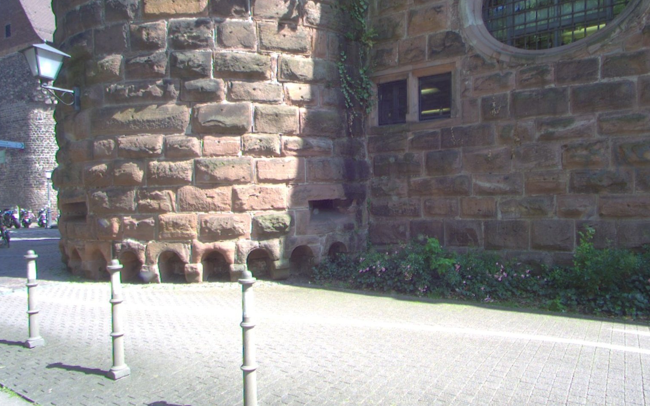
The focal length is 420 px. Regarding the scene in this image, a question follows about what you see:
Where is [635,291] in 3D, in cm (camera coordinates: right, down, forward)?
(384, 105, 487)

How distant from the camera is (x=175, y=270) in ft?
24.5

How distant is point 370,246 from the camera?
8.04 metres

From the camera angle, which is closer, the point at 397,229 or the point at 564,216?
the point at 564,216

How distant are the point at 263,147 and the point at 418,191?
9.22ft

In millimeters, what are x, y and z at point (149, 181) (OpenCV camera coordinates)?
(-2818, -329, 7026)

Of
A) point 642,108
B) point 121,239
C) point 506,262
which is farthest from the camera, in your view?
point 121,239

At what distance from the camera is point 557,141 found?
616 centimetres

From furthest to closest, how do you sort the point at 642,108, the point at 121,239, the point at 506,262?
the point at 121,239
the point at 506,262
the point at 642,108

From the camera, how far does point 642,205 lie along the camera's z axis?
5.53 m

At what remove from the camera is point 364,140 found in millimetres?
7999

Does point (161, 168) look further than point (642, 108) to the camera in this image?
Yes

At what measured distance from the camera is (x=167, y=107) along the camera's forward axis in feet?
22.9

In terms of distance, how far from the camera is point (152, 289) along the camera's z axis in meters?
6.71

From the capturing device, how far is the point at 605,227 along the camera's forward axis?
577 cm

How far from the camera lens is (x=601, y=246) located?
5.79 meters

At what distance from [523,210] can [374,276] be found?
258 centimetres

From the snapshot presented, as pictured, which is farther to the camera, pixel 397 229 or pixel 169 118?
pixel 397 229

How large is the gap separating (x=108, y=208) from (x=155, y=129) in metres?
1.50

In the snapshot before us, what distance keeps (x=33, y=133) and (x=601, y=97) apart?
1669 inches

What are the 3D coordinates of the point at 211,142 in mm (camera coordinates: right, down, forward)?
(-1812, -936, 6926)

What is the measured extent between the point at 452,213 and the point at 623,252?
8.36ft

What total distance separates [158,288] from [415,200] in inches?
177
